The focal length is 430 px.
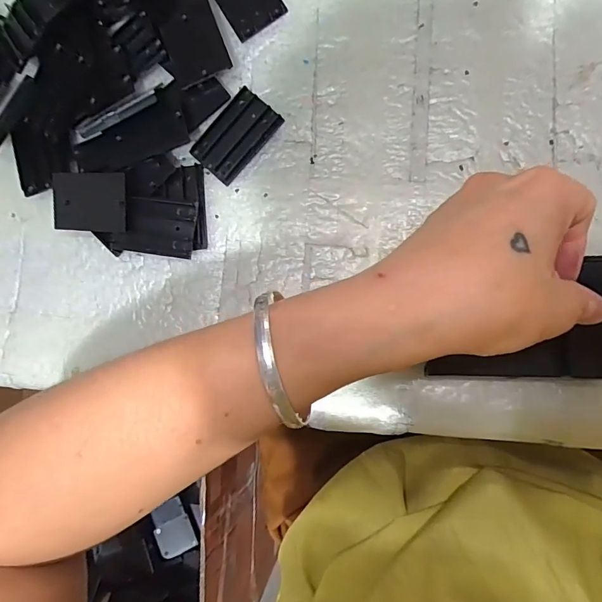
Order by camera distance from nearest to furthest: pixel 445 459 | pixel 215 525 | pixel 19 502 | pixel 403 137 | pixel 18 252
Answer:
1. pixel 19 502
2. pixel 403 137
3. pixel 18 252
4. pixel 445 459
5. pixel 215 525

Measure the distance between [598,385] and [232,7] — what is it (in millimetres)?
315

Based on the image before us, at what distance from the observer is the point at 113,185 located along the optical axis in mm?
261

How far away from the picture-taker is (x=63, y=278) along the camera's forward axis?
11.22 inches

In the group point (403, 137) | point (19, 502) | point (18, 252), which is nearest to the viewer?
point (19, 502)

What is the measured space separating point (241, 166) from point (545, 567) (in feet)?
0.852

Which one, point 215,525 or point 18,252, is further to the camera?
point 215,525

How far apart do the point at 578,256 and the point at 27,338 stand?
32.7 cm

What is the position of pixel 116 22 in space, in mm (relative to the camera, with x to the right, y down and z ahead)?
(-123, -186, 285)

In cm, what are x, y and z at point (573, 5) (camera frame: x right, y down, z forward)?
(15.8, -17.1, 24.7)

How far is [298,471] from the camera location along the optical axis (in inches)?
16.57

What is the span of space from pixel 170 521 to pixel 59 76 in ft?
2.608

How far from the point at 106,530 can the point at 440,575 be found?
138 mm

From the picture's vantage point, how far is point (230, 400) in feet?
0.495

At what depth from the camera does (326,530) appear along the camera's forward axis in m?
0.337

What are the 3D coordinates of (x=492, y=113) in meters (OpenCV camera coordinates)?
(0.112, -0.109, 0.249)

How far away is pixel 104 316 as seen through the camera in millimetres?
276

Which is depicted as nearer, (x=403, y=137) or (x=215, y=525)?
(x=403, y=137)

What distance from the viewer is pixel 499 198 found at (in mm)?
167

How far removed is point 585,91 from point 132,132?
0.271 meters

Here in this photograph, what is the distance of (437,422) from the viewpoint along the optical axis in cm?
24.5

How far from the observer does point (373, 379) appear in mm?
246

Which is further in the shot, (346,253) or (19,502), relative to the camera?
(346,253)
